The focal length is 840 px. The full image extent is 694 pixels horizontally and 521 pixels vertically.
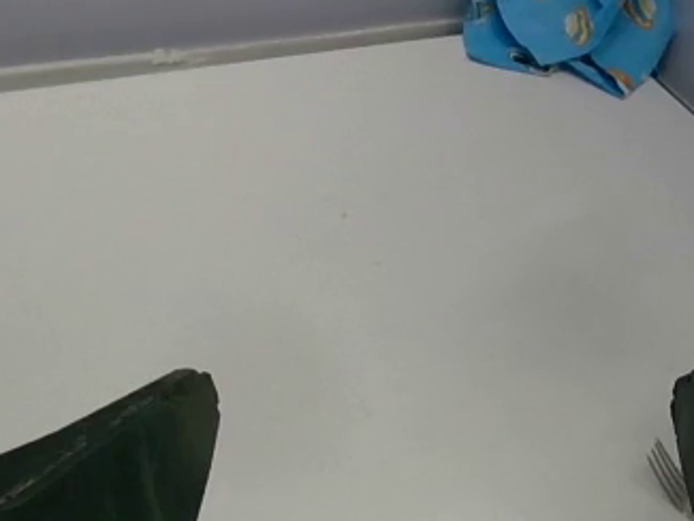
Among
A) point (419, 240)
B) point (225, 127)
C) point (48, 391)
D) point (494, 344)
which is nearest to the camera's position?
point (48, 391)

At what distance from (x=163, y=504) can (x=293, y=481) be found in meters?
0.355

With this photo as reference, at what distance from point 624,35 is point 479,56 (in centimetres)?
18.1

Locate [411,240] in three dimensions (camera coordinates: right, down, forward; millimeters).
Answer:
(49, -15, 626)

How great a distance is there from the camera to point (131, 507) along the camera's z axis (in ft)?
0.381

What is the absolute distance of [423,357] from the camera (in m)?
0.551

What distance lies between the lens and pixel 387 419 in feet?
1.678

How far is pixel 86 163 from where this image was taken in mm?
612

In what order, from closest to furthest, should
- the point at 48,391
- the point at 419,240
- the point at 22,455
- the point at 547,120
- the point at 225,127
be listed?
1. the point at 22,455
2. the point at 48,391
3. the point at 419,240
4. the point at 225,127
5. the point at 547,120

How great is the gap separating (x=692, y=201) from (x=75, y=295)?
534mm

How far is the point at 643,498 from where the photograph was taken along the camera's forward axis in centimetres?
50.6

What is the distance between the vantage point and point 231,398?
50.0 cm

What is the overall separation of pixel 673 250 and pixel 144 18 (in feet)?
1.568

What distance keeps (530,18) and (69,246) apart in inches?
20.75

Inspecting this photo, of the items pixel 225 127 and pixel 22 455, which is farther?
pixel 225 127

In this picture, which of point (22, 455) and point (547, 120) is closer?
point (22, 455)

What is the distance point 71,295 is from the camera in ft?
1.739

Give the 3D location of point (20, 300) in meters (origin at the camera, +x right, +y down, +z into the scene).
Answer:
(-0.188, 0.024, 0.521)

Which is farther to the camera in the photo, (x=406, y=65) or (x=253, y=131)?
(x=406, y=65)

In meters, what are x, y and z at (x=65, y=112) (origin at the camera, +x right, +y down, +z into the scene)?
(-0.201, -0.107, 0.645)

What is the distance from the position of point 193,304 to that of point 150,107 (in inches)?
7.77

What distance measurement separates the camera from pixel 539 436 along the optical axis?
0.524 meters

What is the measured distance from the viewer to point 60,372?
49.0cm
